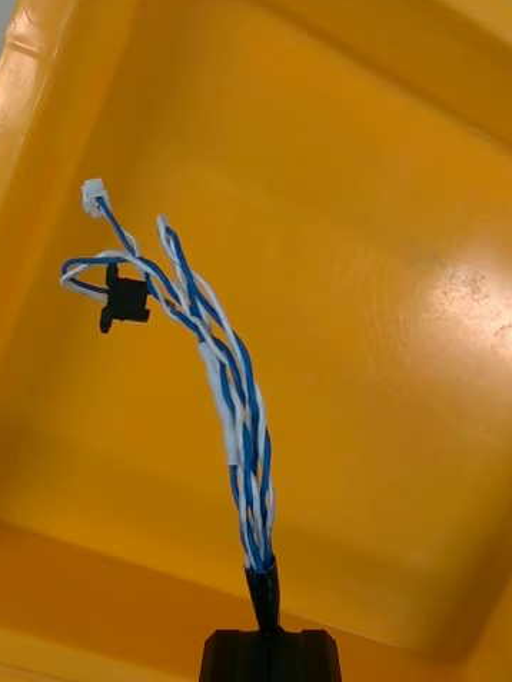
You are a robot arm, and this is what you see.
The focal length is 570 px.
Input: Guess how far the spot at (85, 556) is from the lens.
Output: 0.27 m.
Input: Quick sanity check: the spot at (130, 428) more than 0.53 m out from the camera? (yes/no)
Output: No.
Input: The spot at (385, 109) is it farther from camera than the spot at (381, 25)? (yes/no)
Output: Yes.
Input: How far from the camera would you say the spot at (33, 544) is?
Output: 0.27 m.
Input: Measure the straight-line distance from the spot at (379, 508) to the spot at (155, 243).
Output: 0.18 m.
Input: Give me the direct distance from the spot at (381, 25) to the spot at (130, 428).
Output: 0.21 m.
